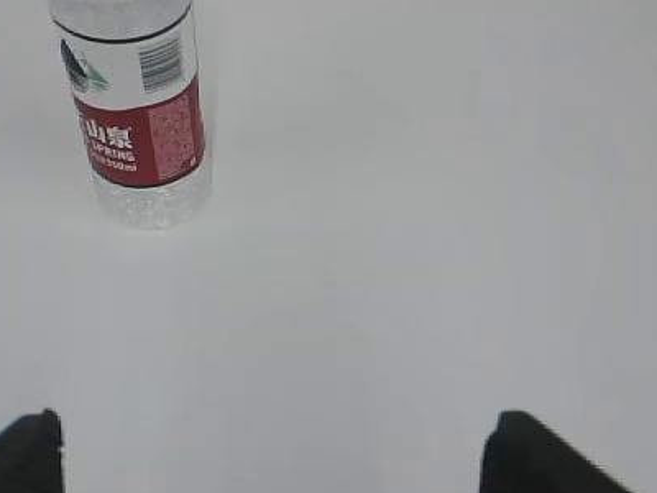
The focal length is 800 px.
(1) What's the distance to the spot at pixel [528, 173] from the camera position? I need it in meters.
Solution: 0.470 m
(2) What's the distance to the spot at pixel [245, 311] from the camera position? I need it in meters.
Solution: 0.398 m
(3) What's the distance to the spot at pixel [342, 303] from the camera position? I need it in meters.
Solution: 0.404 m
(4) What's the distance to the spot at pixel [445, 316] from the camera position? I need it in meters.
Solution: 0.403 m
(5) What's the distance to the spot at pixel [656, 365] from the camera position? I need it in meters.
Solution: 0.391 m
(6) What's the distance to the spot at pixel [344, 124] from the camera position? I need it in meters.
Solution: 0.490 m
